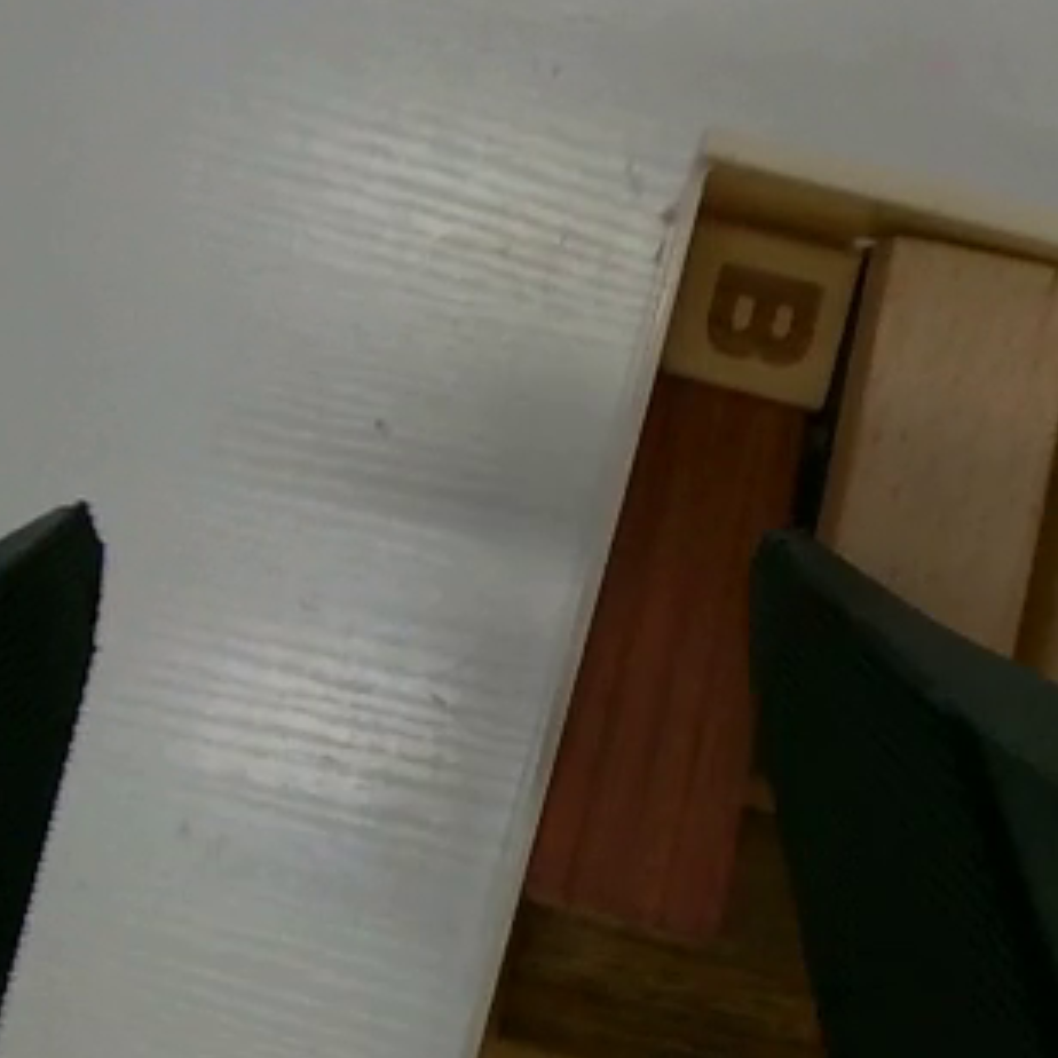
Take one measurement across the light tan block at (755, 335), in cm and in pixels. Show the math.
Real span: about 2.6 cm
Endpoints: (742, 389), (779, 239)
Span in pixels = sqrt((779 - 742)^2 + (389 - 239)^2) = 154 px
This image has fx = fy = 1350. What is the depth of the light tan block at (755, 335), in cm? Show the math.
Distance = focal length * real span / span in pixels = 1350 * 2.6 / 154 = 22.8 cm
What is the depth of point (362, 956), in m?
0.272
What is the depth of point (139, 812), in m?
0.276
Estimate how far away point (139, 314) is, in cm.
27.4
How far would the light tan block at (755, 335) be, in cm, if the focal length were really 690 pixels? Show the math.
Distance = focal length * real span / span in pixels = 690 * 2.6 / 154 = 11.6 cm
